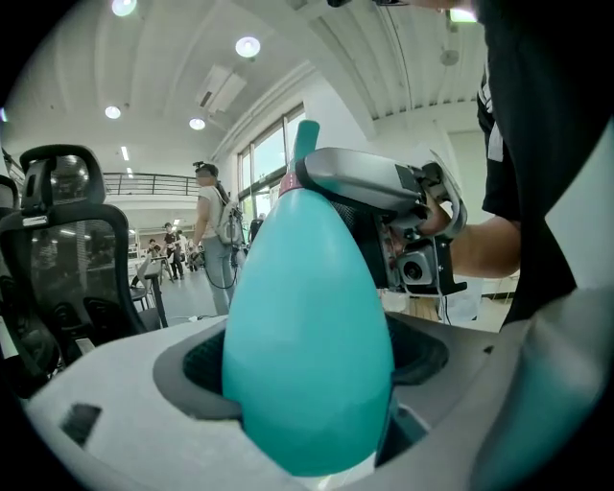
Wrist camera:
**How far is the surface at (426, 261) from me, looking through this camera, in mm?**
Close to 98 mm.

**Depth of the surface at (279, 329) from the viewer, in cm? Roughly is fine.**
It's 6 cm away.

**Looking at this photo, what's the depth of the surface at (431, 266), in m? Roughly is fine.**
Close to 0.10 m.

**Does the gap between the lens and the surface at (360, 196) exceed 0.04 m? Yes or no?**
Yes.

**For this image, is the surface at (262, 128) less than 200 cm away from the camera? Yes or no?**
No.

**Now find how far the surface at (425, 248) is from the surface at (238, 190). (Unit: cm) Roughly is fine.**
Somewhere around 556 cm.

